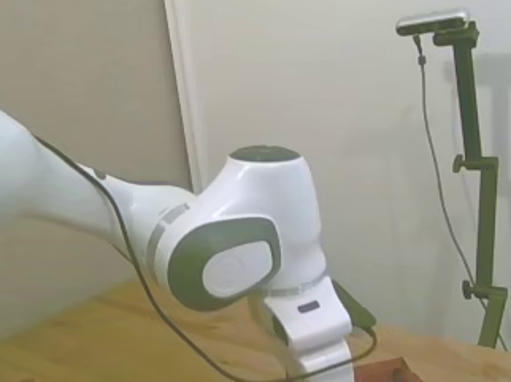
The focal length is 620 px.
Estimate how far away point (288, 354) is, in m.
0.655
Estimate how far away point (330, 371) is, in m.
0.581
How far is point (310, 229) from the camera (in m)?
0.593
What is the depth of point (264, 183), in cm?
56.4
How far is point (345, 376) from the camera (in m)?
0.585
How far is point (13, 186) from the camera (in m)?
0.448
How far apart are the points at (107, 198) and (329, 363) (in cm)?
26.3
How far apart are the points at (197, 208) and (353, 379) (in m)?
0.219
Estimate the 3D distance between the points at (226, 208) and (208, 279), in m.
0.065
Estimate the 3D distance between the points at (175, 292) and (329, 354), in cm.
15.8
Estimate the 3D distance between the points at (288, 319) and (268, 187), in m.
0.127
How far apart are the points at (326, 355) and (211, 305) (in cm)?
12.2
